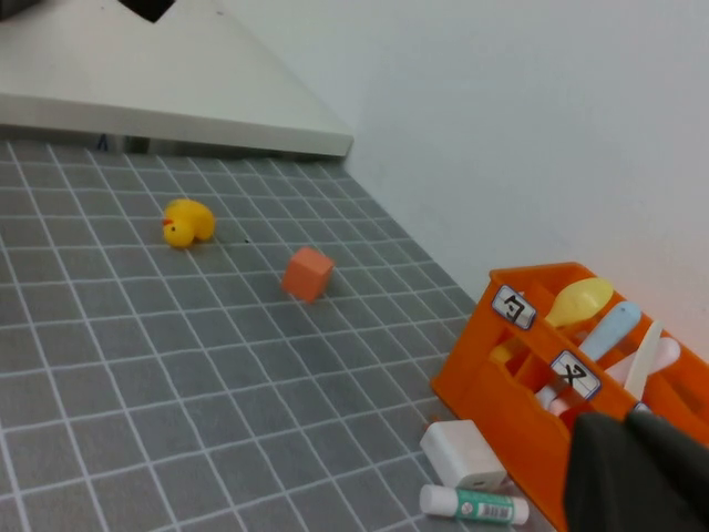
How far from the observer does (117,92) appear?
2.603 feet

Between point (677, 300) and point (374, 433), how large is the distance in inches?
11.70

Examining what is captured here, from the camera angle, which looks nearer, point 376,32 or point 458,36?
point 458,36

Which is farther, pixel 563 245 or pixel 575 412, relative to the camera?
pixel 563 245

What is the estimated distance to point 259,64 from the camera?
1.07 m

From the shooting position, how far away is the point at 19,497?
38.7 cm

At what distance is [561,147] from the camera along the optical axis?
673 millimetres

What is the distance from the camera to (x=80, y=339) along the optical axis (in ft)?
1.63

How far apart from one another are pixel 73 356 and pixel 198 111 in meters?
0.45

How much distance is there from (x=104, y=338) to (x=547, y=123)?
1.531 ft

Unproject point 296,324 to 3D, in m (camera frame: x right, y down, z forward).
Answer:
(-0.050, 0.039, 0.600)

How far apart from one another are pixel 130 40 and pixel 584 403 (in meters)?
0.78

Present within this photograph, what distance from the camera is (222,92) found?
3.021 feet

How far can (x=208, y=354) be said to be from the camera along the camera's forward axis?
530 mm

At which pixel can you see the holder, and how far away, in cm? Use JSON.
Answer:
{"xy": [532, 377], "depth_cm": 54.0}

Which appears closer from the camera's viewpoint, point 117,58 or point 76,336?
point 76,336

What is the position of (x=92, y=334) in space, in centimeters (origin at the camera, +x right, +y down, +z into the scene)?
(-19.4, 4.0, 50.5)

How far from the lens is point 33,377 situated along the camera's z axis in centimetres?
45.6
